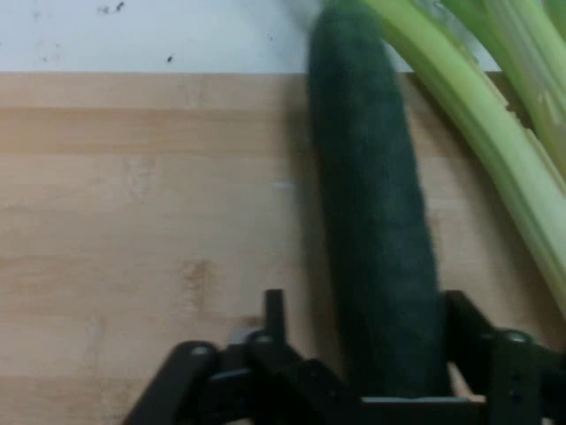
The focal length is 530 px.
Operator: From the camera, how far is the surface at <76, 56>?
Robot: around 274 mm
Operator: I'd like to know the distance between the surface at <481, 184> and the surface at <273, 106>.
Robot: around 96 mm
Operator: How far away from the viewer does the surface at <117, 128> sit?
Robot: around 237 mm
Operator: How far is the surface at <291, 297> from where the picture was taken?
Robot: around 210 mm
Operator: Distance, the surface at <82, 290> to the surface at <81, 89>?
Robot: around 93 mm
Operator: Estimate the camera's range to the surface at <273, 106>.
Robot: around 240 mm
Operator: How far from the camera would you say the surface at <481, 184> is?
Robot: around 226 mm
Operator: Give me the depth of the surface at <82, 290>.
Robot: around 213 mm
